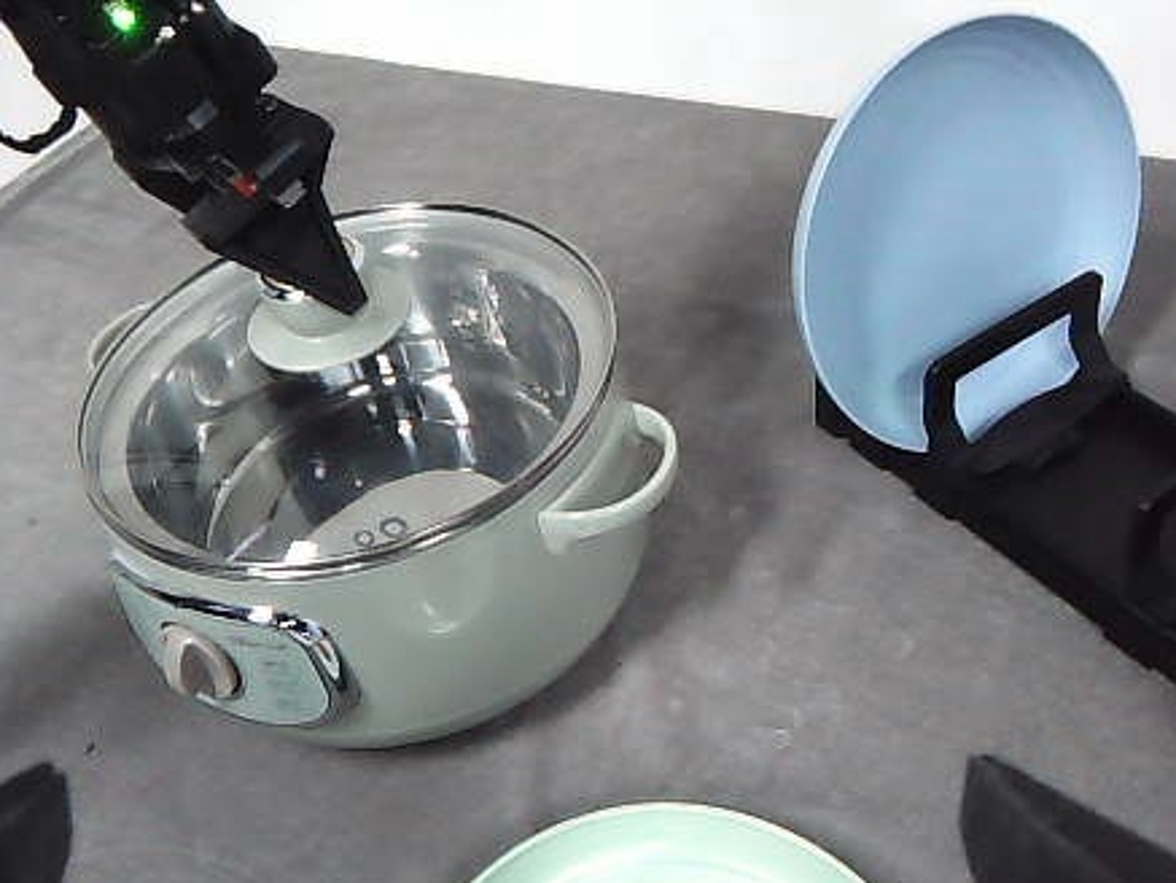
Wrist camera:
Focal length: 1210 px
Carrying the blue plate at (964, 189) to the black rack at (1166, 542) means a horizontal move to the right in the frame.
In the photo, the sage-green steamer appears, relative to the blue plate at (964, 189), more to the left.
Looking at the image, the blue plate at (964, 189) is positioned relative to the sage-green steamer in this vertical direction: up.
